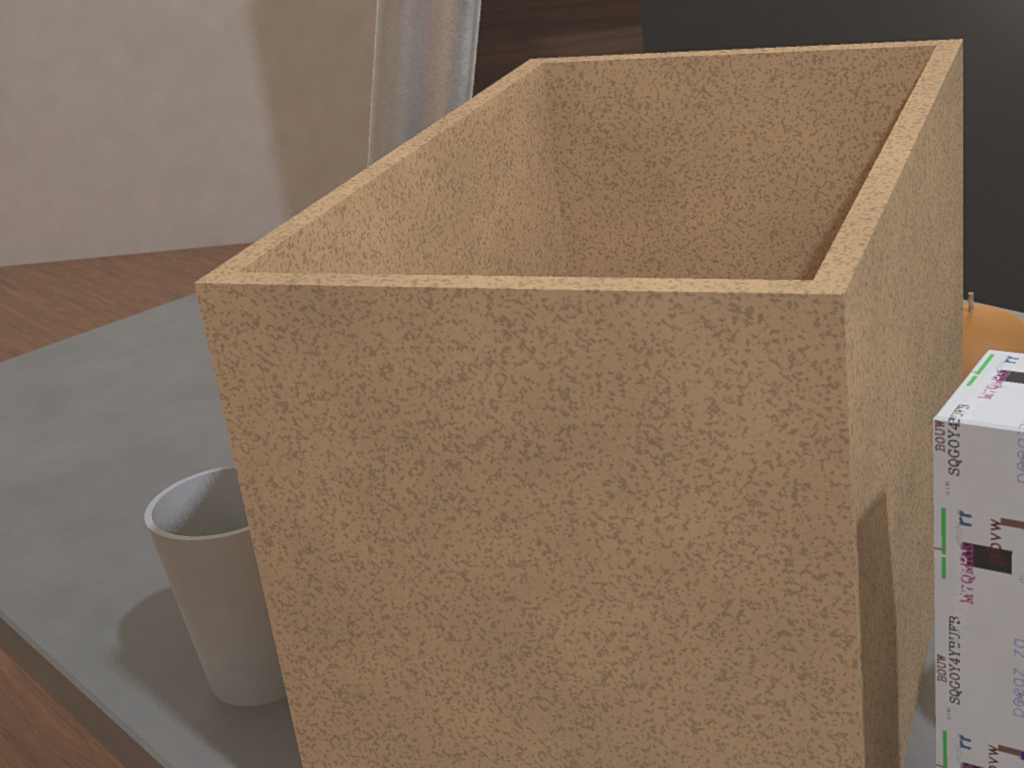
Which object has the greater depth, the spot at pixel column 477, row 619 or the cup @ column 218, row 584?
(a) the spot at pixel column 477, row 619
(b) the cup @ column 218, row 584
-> b
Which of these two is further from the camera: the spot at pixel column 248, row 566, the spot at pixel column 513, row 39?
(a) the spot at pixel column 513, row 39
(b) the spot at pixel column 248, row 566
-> a
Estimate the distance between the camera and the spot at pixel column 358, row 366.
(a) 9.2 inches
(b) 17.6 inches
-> b
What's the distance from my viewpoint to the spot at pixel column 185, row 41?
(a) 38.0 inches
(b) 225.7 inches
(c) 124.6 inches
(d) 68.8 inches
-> c
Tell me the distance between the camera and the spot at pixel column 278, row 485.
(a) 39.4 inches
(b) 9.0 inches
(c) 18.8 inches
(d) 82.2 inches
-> c
